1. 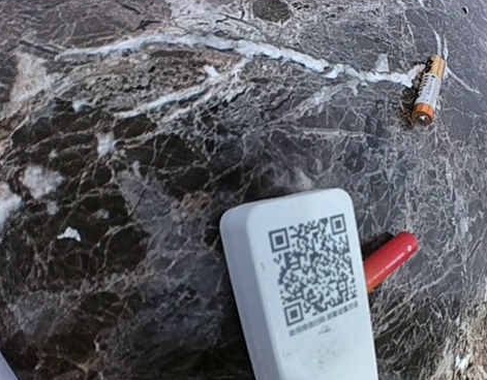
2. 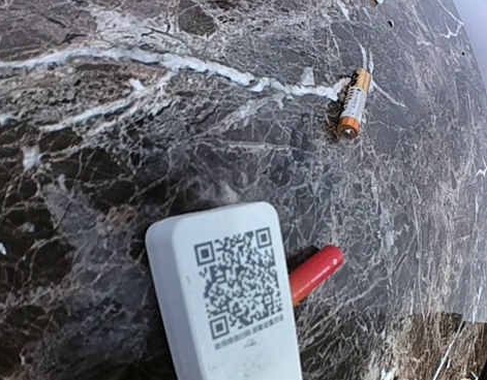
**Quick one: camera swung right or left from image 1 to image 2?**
right

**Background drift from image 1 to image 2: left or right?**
left

